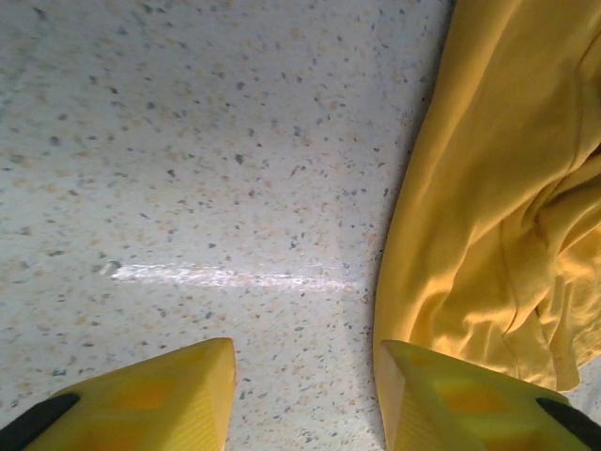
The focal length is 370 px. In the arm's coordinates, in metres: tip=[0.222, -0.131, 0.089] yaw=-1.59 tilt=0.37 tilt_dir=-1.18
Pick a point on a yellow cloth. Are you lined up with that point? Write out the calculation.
Yellow cloth: at (489, 282)
Spot straight below the gripper: (246, 246)
Gap right in the image ≈ 0.140 m
Gap up in the image ≈ -0.038 m
Image right, in the arm's axes = (cos(yaw), sin(yaw)) = (cos(-1.59), sin(-1.59)) = (-0.019, -1.000)
Image up, in the arm's axes = (-sin(yaw), cos(yaw)) = (1.000, -0.019)
Move = gap right · image right + gap up · image up = 0.140 · (-0.019, -1.000) + (-0.038) · (1.000, -0.019) = (-0.041, -0.139) m
New position = tip + move = (0.222, -0.131) + (-0.041, -0.139) = (0.181, -0.270) m
Length of the move = √((-0.041)² + (-0.139)²) = 0.145 m
Lined up (within 0.02 m)? 0.145 ≥ 0.02, so no
